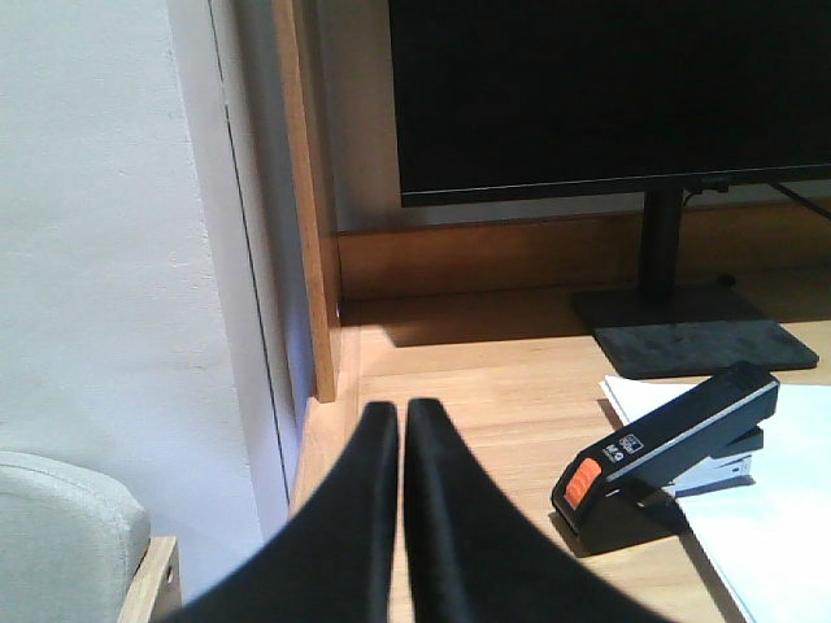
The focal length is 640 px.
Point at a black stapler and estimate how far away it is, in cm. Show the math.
Pixel: (691, 447)
Endpoints: (568, 526), (773, 412)
Apparent size = sqrt((773 - 568)^2 + (526 - 412)^2) = 235 px
Real size: about 14.4 cm
Distance = focal length * real size / apparent size = 640 * 14.4 / 235 = 39.2 cm
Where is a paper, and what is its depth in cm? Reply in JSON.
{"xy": [762, 532], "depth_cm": 37.7}
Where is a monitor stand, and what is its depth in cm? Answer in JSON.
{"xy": [658, 330], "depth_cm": 62.4}
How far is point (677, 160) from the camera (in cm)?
53.5
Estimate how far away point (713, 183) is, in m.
0.542
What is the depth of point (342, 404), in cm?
55.0
